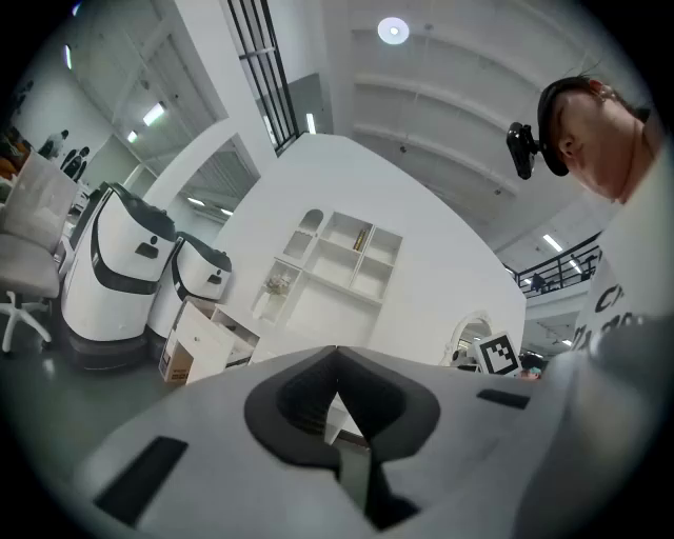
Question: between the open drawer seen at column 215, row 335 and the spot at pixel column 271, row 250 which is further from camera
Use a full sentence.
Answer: Between the open drawer seen at column 215, row 335 and the spot at pixel column 271, row 250, the one lying at greater depth is the spot at pixel column 271, row 250.

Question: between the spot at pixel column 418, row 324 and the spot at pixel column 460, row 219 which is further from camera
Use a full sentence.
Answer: Between the spot at pixel column 418, row 324 and the spot at pixel column 460, row 219, the one lying at greater depth is the spot at pixel column 460, row 219.

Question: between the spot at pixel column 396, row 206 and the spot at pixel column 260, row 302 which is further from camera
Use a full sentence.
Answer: Between the spot at pixel column 396, row 206 and the spot at pixel column 260, row 302, the one lying at greater depth is the spot at pixel column 396, row 206.

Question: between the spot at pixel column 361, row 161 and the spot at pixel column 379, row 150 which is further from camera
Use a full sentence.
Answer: Between the spot at pixel column 361, row 161 and the spot at pixel column 379, row 150, the one lying at greater depth is the spot at pixel column 379, row 150.

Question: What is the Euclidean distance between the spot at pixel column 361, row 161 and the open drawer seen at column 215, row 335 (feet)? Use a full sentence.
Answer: In the real scene, the spot at pixel column 361, row 161 and the open drawer seen at column 215, row 335 are separated by 8.6 feet, point to point.

